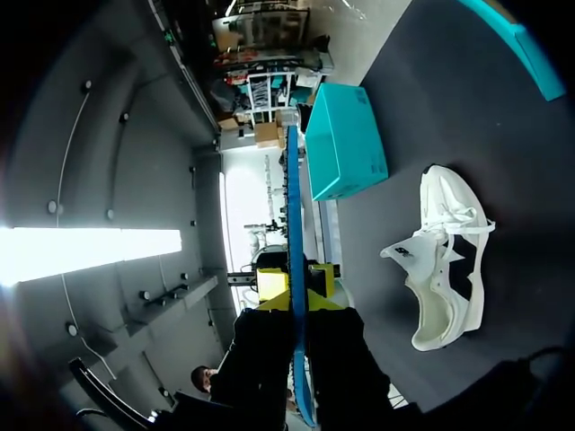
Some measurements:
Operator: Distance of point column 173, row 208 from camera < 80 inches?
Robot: No.
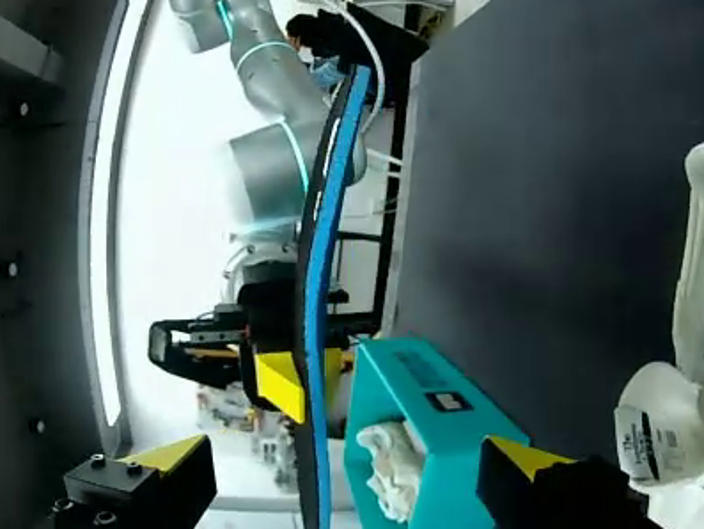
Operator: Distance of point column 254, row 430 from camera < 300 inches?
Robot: Yes.
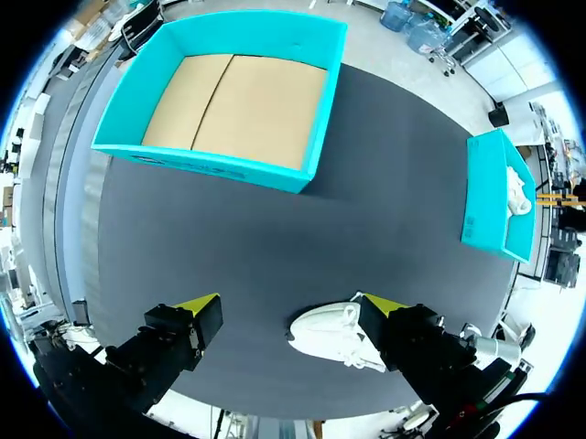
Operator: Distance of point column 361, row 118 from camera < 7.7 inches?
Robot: No.
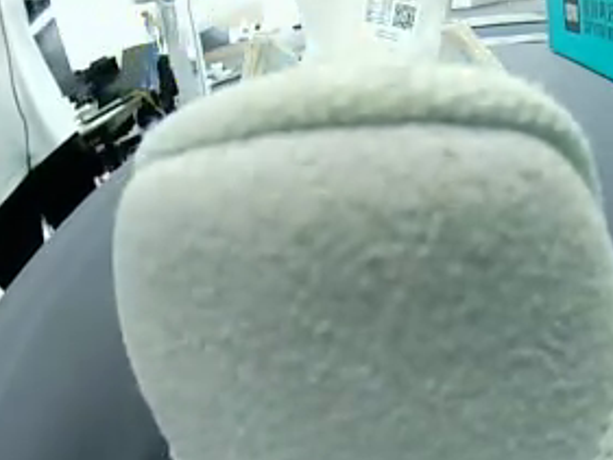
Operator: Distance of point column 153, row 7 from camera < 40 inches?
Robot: No.
